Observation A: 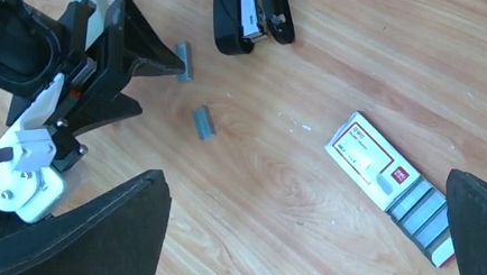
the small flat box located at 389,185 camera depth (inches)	13
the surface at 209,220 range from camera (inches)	17
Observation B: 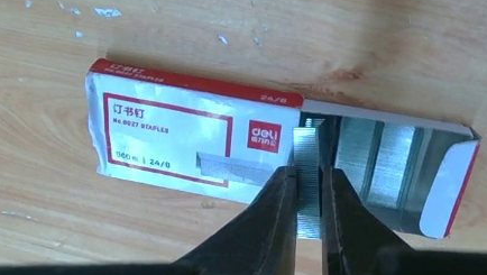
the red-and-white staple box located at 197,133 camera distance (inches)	6
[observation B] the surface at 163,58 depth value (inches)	6
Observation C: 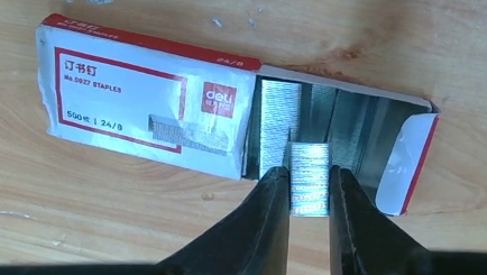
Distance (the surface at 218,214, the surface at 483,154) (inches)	4
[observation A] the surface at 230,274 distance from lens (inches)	16
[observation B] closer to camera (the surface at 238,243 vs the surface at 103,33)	surface at 238,243
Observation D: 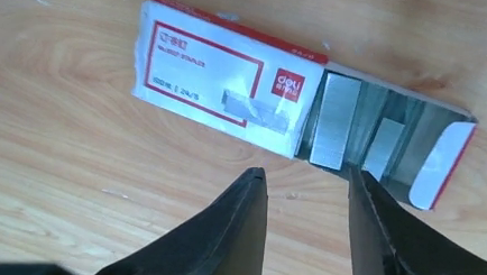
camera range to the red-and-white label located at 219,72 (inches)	7
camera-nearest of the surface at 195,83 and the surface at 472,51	surface at 472,51
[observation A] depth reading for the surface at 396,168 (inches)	13
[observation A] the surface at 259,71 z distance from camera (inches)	16
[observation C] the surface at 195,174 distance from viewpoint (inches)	7
